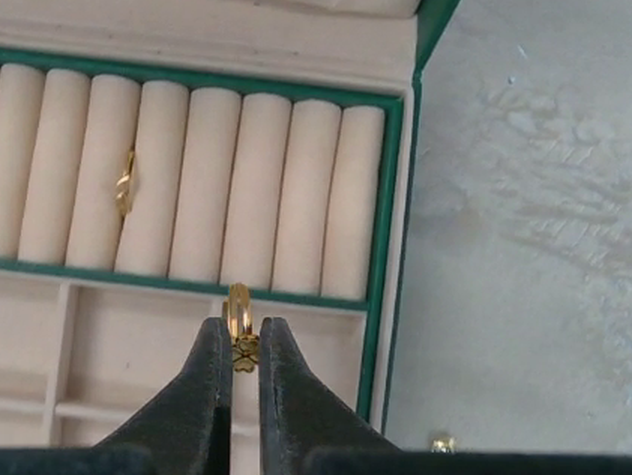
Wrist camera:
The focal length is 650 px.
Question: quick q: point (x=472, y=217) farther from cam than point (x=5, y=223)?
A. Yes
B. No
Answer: A

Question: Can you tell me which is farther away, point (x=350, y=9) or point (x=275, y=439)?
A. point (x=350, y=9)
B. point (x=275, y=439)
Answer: A

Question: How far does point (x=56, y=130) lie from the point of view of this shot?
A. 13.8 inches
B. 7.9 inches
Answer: B

